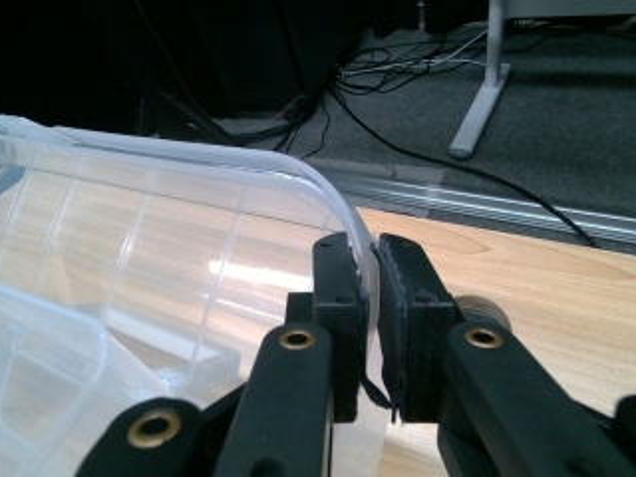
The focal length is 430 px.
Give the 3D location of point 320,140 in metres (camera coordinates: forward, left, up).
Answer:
(1.537, -0.011, 0.349)

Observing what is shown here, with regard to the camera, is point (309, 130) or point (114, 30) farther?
point (309, 130)

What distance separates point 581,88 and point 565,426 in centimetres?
165.7

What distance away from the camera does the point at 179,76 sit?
1.388 metres

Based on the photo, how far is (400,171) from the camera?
52.64 inches

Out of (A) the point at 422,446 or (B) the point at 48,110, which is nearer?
(A) the point at 422,446

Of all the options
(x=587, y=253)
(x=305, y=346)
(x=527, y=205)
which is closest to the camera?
(x=305, y=346)

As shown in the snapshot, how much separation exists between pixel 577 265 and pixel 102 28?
129.9 centimetres

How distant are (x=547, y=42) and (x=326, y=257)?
6.207 feet

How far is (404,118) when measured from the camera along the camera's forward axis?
1507 millimetres

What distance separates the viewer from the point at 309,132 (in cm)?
158.8

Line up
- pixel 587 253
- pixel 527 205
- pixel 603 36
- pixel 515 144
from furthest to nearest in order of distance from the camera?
pixel 603 36 > pixel 515 144 > pixel 527 205 > pixel 587 253

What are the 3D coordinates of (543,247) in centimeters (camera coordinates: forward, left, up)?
(29.9, -15.8, -0.6)

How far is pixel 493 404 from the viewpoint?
0.054m

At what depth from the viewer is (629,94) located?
4.331ft

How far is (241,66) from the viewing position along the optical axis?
1.495 meters

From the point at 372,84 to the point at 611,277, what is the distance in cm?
155.5

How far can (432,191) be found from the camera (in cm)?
124.8

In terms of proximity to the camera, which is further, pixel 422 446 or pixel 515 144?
pixel 515 144

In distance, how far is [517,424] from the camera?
0.166ft

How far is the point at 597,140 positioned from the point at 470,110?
38.1 centimetres

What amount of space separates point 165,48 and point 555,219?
3.981 feet

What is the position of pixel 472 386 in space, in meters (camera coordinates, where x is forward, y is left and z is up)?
(0.059, -0.021, -0.020)
